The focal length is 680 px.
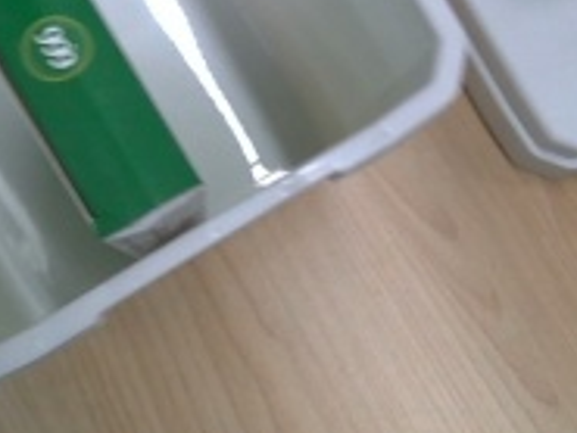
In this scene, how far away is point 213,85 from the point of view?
12.02 inches

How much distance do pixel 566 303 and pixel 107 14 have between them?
0.247 m

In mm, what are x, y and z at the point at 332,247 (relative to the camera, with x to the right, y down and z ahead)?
(19, 13, 306)

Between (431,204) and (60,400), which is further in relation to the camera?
(431,204)

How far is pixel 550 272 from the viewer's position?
31.9 cm

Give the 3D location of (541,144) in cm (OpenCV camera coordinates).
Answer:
(11.1, -3.2, 30.5)

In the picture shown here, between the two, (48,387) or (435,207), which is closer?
(48,387)

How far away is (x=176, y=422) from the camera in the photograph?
0.289 m

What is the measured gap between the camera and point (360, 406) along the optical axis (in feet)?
0.984

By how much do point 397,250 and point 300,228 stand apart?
0.045 m

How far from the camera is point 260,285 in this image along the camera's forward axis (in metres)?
0.300

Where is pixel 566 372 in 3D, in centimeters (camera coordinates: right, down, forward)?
(12.2, 6.8, 31.4)

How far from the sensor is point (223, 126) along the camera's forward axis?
0.996 feet

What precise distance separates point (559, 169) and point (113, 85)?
8.24 inches

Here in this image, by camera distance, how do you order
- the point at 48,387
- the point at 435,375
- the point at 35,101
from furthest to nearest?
the point at 435,375, the point at 48,387, the point at 35,101

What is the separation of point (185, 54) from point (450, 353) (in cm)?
17.8

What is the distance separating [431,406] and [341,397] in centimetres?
4.0

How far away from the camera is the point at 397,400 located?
11.91 inches

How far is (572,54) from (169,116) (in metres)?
0.179

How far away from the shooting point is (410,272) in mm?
310

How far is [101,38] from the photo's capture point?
198mm

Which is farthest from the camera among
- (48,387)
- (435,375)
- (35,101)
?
(435,375)
